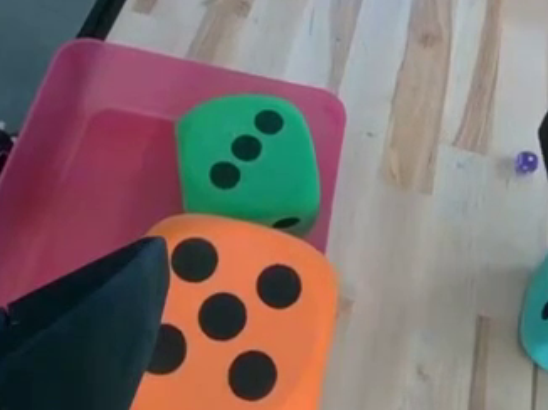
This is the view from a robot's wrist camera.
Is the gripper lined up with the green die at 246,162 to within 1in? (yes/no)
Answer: no
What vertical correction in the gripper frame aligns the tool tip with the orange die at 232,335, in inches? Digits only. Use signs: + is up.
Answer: -2.6
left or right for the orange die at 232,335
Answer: left
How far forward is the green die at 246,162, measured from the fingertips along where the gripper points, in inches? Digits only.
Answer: 7.7
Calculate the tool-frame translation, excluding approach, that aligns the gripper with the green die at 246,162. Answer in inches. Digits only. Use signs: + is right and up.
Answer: (-2.2, -1.9)
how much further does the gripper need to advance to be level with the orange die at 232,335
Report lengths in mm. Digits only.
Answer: 65
